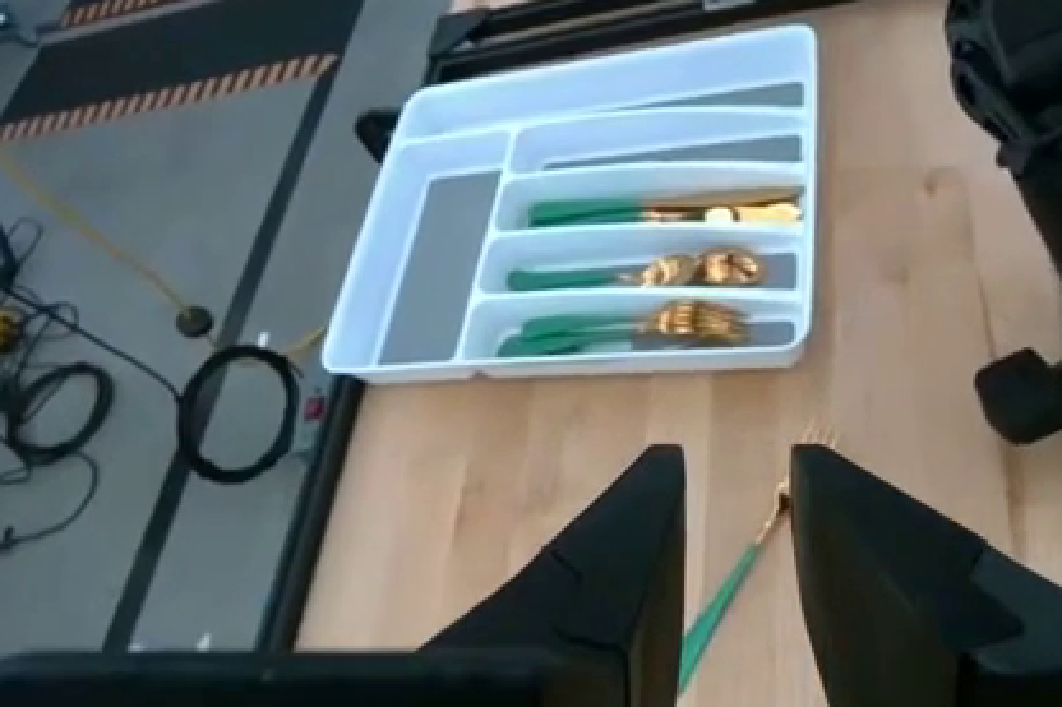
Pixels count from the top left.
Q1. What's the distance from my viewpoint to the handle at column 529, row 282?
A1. Roughly 67.7 cm

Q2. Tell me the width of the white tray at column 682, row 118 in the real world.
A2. Roughly 38.4 cm

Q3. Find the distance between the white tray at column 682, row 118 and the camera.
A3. Roughly 70.1 cm

